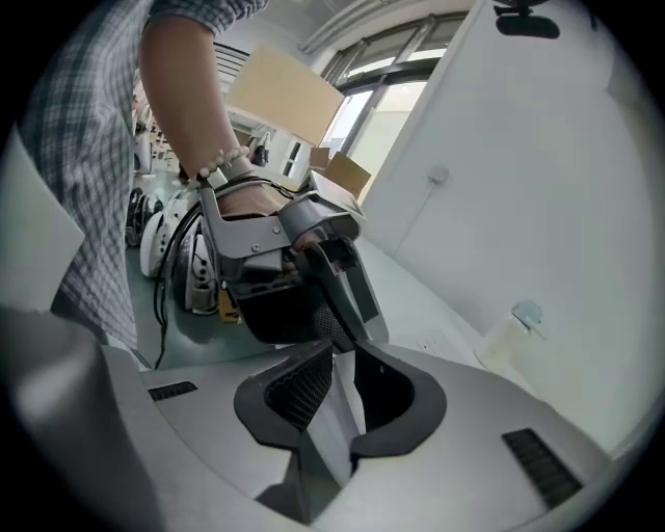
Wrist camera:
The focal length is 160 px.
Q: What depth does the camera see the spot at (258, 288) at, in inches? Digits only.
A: 4.8
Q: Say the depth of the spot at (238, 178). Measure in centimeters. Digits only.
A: 12.7
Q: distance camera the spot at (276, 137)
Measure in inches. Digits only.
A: 92.0
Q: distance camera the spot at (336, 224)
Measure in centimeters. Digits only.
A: 12.7
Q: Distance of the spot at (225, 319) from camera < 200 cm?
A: yes
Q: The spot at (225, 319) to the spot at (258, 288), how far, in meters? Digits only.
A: 0.964
